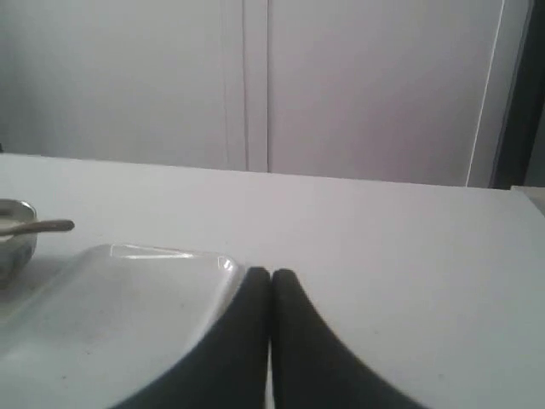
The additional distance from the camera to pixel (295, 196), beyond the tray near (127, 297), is 20.7 centimeters.
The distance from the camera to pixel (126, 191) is 68.1 centimeters.
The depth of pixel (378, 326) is 37.0 centimeters.
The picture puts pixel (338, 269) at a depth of 45.2 centimeters.
